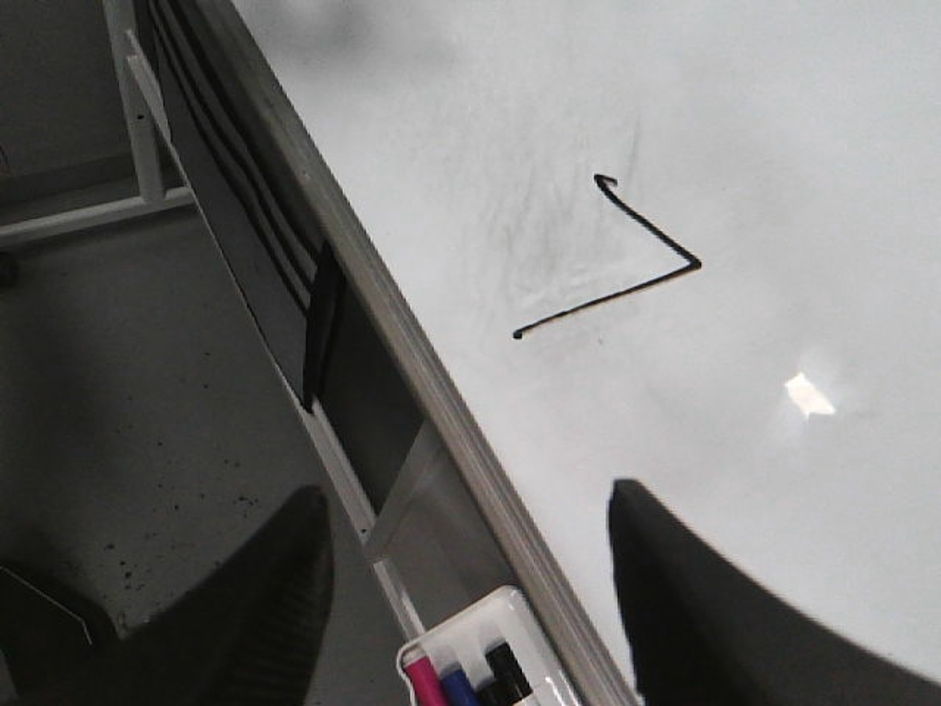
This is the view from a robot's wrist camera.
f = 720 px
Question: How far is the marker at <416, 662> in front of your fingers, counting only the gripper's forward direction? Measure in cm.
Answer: 22.3 cm

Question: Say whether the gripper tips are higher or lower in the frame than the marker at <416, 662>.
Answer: higher

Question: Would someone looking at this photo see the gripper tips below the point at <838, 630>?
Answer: no

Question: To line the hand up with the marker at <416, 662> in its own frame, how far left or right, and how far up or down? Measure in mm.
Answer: left: 31 mm, down: 247 mm

